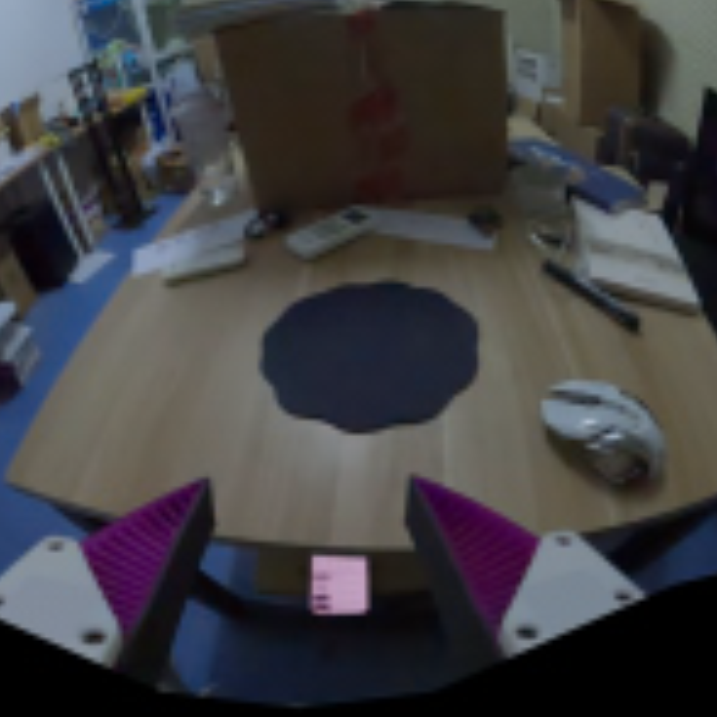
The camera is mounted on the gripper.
Question: Where in the image can you see a brown cardboard box?
Answer: column 358, row 109

Question: Need the closer of point column 646, row 304 and the grey computer mouse at column 602, row 421 to the camera.
Answer: The grey computer mouse at column 602, row 421 is in front.

Question: Give the pixel coordinates of a round black mouse mat.
Answer: column 368, row 353

